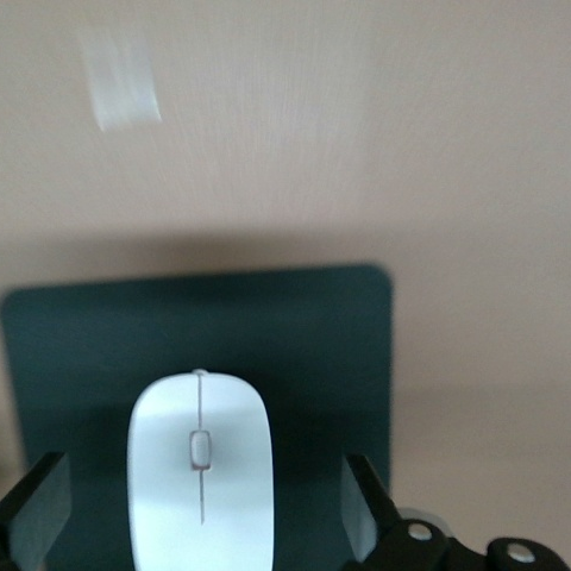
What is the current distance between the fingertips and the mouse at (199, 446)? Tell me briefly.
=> Approximately 1.6 cm.
